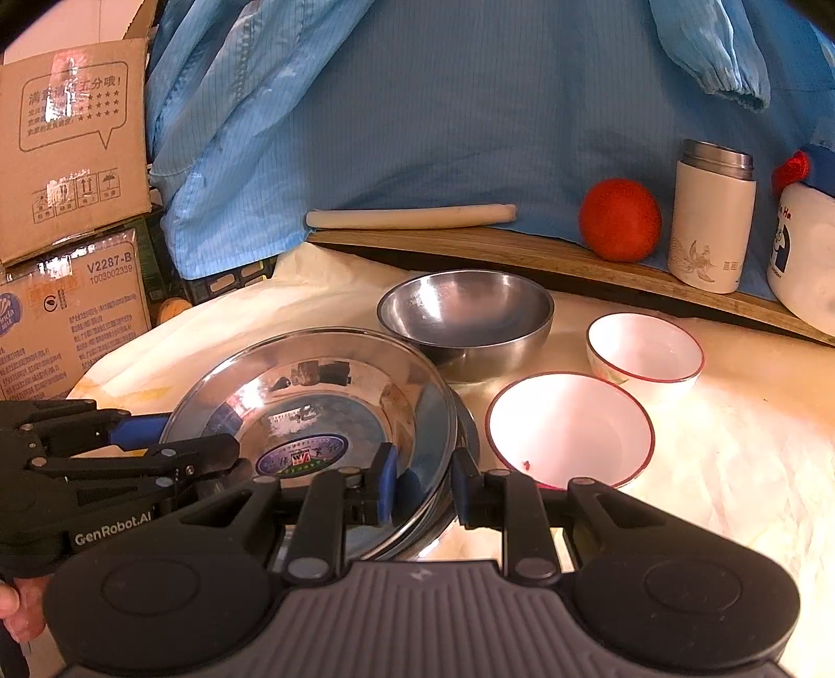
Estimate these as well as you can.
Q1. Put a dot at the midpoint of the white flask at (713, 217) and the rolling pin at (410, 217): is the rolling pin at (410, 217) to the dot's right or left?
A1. left

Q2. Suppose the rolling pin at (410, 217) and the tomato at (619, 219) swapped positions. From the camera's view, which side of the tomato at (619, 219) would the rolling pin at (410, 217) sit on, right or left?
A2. right

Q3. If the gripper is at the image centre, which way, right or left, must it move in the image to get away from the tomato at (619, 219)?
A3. left

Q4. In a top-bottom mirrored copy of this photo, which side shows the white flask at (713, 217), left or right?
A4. right

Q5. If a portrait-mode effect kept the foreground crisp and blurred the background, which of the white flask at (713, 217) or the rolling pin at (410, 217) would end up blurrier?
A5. the rolling pin

